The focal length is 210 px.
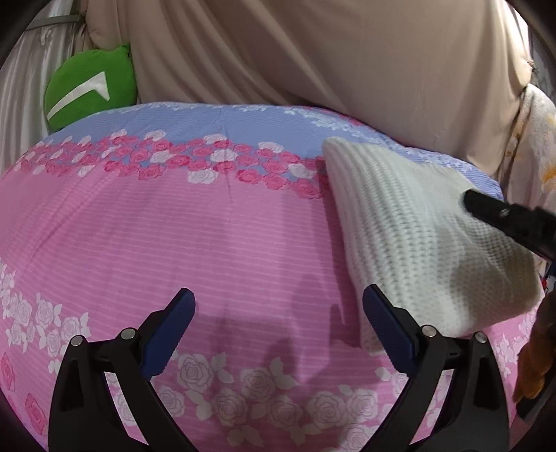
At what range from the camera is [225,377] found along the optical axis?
101mm

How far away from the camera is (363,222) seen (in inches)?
6.32

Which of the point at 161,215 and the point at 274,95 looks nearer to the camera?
the point at 161,215

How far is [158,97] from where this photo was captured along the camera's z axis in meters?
0.480

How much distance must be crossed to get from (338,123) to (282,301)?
1.326ft

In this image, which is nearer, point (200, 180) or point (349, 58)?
point (200, 180)

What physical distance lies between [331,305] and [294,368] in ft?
0.180

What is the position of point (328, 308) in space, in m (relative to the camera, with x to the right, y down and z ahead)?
(0.037, 0.060, 0.144)

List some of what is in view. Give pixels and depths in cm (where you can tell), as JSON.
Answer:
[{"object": "bedspread", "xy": [173, 236], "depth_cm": 16.6}, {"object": "white knit garment", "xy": [410, 236], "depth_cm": 13.2}, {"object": "beige cloth", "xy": [312, 62], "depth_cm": 41.2}, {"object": "green cushion", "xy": [90, 87]}]

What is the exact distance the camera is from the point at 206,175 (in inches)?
9.06

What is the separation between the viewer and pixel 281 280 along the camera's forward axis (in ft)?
0.514

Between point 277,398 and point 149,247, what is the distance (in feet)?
0.485

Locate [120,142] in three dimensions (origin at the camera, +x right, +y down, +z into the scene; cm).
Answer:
(-26.8, -14.1, 27.1)

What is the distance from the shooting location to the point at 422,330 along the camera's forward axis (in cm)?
6.2

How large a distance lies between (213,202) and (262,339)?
135 millimetres

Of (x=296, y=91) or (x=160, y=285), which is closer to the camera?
(x=160, y=285)

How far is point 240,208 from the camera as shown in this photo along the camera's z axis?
0.203 m

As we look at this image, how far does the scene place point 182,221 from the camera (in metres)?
0.179
